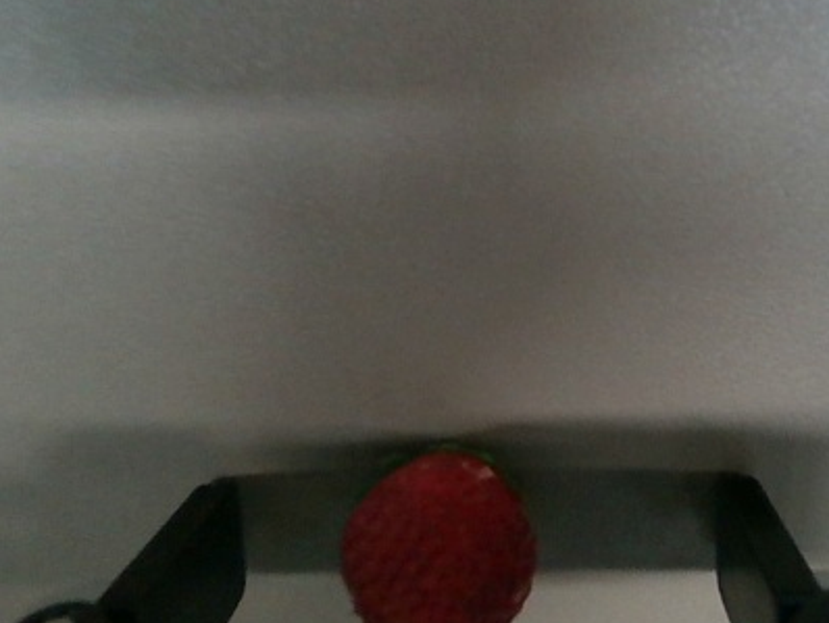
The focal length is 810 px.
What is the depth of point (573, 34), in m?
0.115
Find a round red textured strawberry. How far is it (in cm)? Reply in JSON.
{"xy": [438, 538], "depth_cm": 12.4}
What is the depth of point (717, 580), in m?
0.148
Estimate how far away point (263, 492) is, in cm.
14.1
